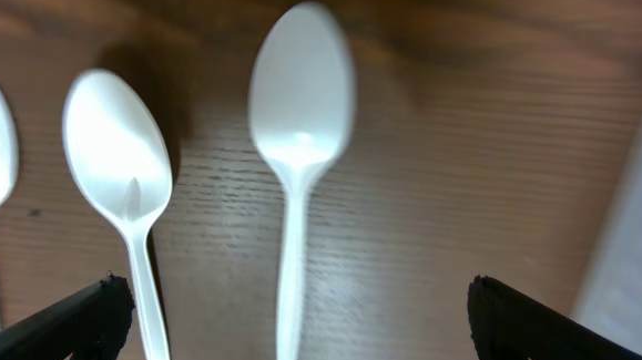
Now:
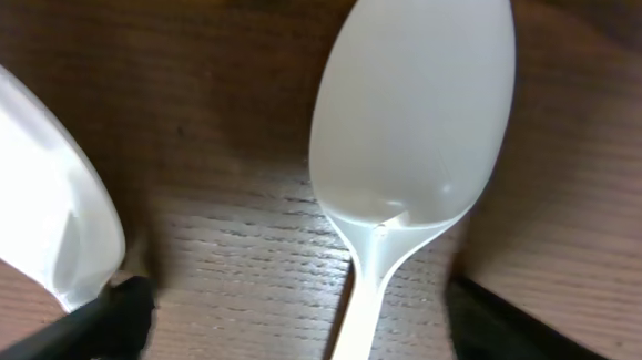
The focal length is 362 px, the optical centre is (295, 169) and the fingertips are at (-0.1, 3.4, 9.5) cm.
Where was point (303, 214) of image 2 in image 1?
[252, 160]
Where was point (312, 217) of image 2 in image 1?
[257, 162]
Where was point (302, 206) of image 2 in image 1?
[251, 155]
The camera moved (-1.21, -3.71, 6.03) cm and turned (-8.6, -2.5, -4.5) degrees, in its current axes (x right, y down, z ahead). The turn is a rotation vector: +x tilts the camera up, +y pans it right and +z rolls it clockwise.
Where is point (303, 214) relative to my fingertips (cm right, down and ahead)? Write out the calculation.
In image 1: (252, 160)
Lens distortion: small
Without the rotation = (252, 160) rotated by (8.6, 2.5, 4.5) degrees = (270, 102)
Disparity in y = 102 - 214 = -112 px
Pixels from centre = 102 - 169 = -67 px
Depth = (focal length * move down - pixels from centre * move ahead) / disparity = (362 * (-3.71) - (-67) * 6.03) / (-112) = (-1343.02 - (-404.01)) / (-112) = -939.01 / (-112) = 8.4 cm
Right of the camera = (x - centre x) * depth / focal length = (303 - 295) * 8.4 / 362 = 0.2 cm
Down from the camera = (y - centre y) * depth / focal length = (214 - 169) * 8.4 / 362 = 1.0 cm
From the fingertips = (right, down, depth) - fingertips = (0.2, 1.0, 8.4) - (-0.1, 3.4, 9.5) = (0.3, -2.4, -1.1) cm
Would closing now pinch that exact spot? no
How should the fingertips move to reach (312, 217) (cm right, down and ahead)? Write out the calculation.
In image 1: (257, 162)
Lens distortion: small
Without the rotation = (257, 162) rotated by (8.6, 2.5, 4.5) degrees = (275, 105)
Disparity in y = 105 - 217 = -112 px
Pixels from centre = 105 - 169 = -64 px
Depth = (focal length * move down - pixels from centre * move ahead) / disparity = (362 * (-3.71) - (-64) * 6.03) / (-112) = (-1343.02 - (-385.92)) / (-112) = -957.1 / (-112) = 8.5 cm
Right of the camera = (x - centre x) * depth / focal length = (312 - 295) * 8.5 / 362 = 0.4 cm
Down from the camera = (y - centre y) * depth / focal length = (217 - 169) * 8.5 / 362 = 1.1 cm
From the fingertips = (right, down, depth) - fingertips = (0.4, 1.1, 8.5) - (-0.1, 3.4, 9.5) = (0.5, -2.3, -1.0) cm
Would closing now pinch that exact spot? no
